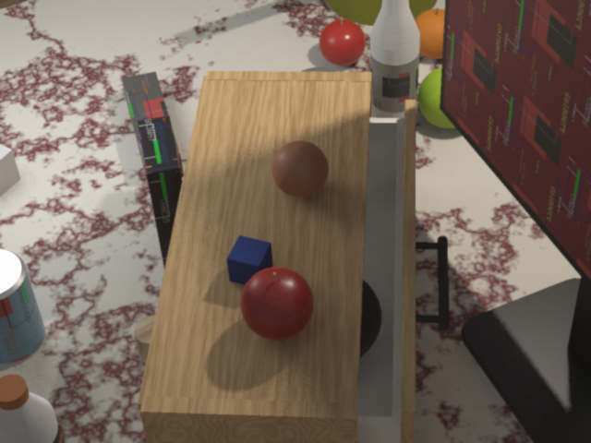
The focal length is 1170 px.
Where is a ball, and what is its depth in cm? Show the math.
Location: (300, 169)
Opposite edges: (280, 188), (320, 148)
Span in pixels = sqrt((320 - 280)**2 + (188 - 148)**2) = 57 px
Physical span ~ 5.5 cm
Distance = focal length * physical span / span in pixels = 1170 * 5.5 / 57 = 112.9 cm
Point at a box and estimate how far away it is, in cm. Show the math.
Location: (162, 175)
Opposite edges: (150, 194), (180, 189)
Span in pixels = sqrt((180 - 150)**2 + (194 - 189)**2) = 30 px
Physical span ~ 3.2 cm
Distance = focal length * physical span / span in pixels = 1170 * 3.2 / 30 = 124.8 cm
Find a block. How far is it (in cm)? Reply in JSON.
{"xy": [248, 258], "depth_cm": 108.0}
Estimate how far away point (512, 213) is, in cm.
138.9
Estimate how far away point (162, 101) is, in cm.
150.9
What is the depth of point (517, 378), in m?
1.210
